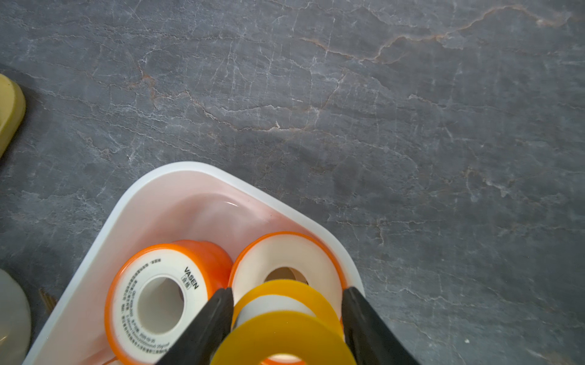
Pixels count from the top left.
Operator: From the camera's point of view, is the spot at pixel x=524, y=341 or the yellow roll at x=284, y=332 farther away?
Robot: Out of the yellow roll at x=284, y=332 and the spot at pixel x=524, y=341, the one further from the camera is the spot at pixel x=524, y=341.
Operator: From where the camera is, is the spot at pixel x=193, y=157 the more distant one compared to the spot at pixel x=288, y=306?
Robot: yes
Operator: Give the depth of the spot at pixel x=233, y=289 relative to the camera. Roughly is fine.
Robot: Seen from the camera, the spot at pixel x=233, y=289 lies at a depth of 13 cm.
